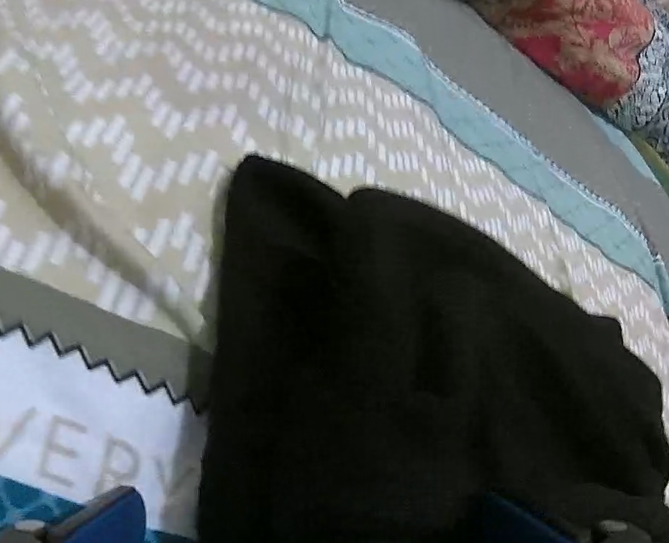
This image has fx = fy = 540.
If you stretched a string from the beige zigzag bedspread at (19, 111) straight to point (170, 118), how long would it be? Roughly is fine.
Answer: Estimated: 68 mm.
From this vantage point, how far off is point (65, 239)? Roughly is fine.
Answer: It's about 157 mm away.
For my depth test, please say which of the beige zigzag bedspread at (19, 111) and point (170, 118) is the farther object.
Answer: Point (170, 118) is farther.
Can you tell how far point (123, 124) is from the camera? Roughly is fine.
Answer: 195 mm or so.
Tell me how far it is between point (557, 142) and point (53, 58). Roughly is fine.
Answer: Around 479 mm.
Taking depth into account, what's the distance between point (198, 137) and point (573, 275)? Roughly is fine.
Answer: I'd say 304 mm.
